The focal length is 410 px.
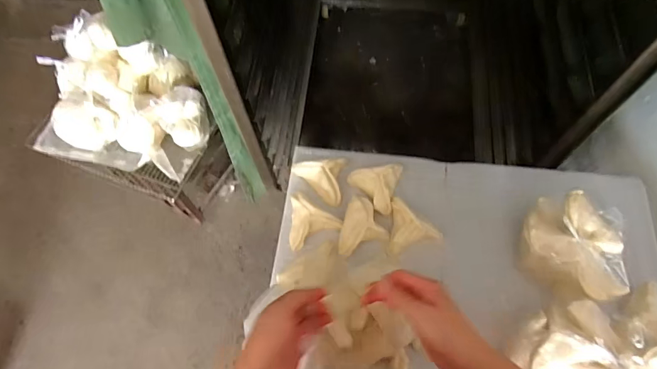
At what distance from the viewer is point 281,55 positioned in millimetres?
1192

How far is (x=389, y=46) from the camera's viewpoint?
72.29 inches

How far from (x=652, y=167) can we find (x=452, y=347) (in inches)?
27.24

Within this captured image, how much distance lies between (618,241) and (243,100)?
0.76 meters

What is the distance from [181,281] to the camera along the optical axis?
138.4 cm

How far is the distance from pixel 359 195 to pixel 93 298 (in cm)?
111.7

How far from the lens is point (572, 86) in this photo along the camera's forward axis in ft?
2.93

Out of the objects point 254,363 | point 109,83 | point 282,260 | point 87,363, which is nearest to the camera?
point 254,363

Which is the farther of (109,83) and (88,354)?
(88,354)

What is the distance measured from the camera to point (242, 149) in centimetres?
124.0

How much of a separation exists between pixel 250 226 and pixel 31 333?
2.560 feet

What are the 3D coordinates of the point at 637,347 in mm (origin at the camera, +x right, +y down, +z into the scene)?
(445, 235, 586)

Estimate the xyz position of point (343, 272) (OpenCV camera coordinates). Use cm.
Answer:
(2.6, 15.6, 72.5)

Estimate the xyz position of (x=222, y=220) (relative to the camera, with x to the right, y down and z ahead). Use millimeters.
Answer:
(-388, 132, 1487)

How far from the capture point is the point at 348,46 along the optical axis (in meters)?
1.86

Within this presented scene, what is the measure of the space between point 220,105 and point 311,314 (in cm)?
72.3

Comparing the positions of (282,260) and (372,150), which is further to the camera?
(372,150)

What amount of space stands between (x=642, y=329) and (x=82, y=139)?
1.31 m

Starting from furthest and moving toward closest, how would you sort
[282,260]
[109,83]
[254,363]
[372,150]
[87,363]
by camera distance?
[372,150] → [87,363] → [109,83] → [282,260] → [254,363]

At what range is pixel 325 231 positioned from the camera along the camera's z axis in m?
0.77

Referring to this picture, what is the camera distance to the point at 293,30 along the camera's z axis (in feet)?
4.19

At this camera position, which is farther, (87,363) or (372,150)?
(372,150)

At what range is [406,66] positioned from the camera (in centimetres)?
183.8
